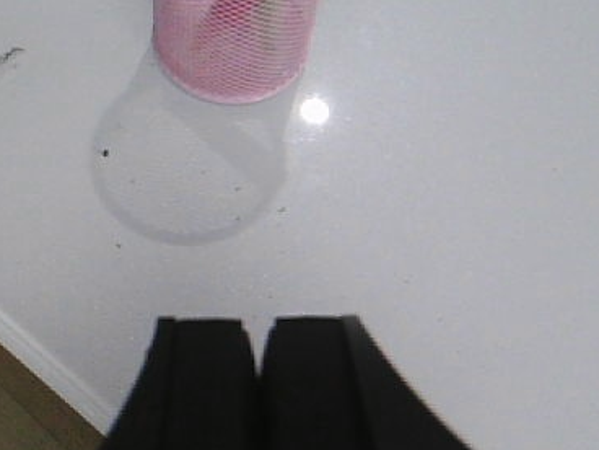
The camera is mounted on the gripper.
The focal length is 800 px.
I need to know: is point 310,344 over 51 mm from the camera?
yes
What's the range from the camera to point 253,250? Reply in plain English.
I'd say 367 mm.
closest to cam between point 397,382 and point 30,23? Reply in plain English.
Point 397,382 is in front.
Which is closest to the camera between point 134,421 and point 524,88? Reply in plain English.
point 134,421
